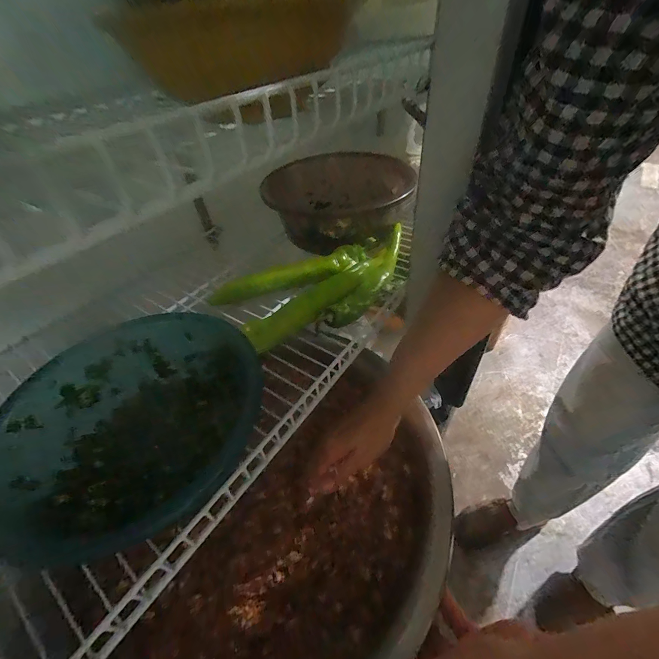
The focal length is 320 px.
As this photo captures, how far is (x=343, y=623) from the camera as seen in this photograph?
12.79 inches

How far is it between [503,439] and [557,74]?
1.039 meters

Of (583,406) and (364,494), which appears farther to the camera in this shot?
(583,406)

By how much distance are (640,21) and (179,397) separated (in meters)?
0.449

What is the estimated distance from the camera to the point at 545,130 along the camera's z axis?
0.206 m

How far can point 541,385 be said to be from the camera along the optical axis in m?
1.144

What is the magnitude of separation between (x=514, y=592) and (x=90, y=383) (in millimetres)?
957

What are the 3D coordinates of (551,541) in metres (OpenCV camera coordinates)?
(0.550, 0.526, 0.805)

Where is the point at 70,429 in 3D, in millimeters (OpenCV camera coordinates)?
(-251, 97, 315)

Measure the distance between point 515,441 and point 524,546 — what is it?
0.290 metres

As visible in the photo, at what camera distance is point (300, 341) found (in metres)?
0.409

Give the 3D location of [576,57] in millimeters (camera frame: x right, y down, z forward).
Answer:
(140, -154, 184)

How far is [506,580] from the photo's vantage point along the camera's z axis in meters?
0.761

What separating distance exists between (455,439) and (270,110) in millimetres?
1060

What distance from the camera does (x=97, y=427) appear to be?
0.329m

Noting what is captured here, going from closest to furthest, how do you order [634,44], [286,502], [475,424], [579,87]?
[634,44]
[579,87]
[286,502]
[475,424]

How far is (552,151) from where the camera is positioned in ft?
0.686

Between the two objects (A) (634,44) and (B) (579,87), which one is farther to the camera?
(B) (579,87)

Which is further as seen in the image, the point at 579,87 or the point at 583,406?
the point at 583,406

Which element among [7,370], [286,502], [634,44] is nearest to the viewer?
[634,44]

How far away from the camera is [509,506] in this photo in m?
0.819

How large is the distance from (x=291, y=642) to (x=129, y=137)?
1.907ft

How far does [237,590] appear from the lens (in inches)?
13.05
